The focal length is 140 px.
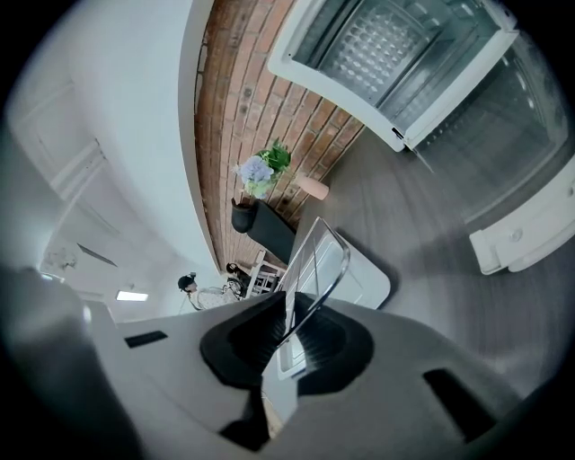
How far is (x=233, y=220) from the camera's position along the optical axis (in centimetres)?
92.7

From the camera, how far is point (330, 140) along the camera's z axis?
470mm

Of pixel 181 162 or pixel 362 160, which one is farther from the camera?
pixel 181 162

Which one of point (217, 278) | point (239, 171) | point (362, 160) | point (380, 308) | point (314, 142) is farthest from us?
point (217, 278)

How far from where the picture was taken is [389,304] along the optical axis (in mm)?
132

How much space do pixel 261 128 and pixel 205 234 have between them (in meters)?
1.27

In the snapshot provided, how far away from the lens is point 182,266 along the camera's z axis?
3.27 m

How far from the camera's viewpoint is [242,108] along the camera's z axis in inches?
16.96

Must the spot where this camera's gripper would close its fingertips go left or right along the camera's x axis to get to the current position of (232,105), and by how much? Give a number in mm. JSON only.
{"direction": "left", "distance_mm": 231}

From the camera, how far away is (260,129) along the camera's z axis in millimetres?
498

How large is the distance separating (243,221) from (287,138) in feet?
1.92

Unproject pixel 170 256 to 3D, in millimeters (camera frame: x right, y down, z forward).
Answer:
(-3528, 865, 3196)

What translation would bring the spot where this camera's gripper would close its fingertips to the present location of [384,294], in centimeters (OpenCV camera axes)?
(11.7, 2.5, 2.4)

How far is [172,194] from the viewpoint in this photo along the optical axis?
2.669 ft

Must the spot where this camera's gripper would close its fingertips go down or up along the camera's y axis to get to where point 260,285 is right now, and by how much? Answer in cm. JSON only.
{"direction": "down", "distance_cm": 58.4}

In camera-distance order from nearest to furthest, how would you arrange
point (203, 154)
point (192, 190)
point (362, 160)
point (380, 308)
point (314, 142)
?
point (380, 308)
point (362, 160)
point (314, 142)
point (203, 154)
point (192, 190)

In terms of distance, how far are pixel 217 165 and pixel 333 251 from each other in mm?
783

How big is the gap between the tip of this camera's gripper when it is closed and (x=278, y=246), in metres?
0.84

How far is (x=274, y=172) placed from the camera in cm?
48.5

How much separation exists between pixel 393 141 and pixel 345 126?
33.2 cm

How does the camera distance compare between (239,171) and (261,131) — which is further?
(261,131)

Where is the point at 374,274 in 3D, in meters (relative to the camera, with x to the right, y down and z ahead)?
(0.111, 0.062, 0.156)

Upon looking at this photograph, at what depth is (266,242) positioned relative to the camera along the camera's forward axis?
1011 mm

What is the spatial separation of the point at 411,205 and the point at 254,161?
1.301ft

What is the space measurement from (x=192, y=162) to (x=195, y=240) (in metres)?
1.25

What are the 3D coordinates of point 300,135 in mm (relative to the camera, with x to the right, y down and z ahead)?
(43, -370, 483)

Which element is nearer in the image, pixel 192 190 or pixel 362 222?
pixel 362 222
